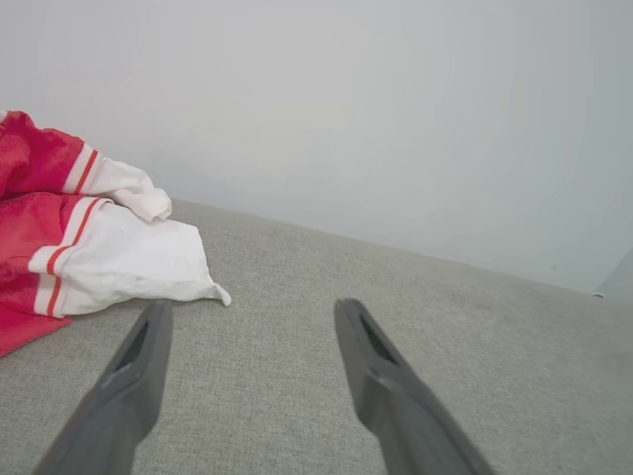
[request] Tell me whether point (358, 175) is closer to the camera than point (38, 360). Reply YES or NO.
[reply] NO
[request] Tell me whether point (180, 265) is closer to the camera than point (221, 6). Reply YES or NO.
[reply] YES
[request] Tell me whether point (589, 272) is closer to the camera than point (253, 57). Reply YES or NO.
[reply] NO
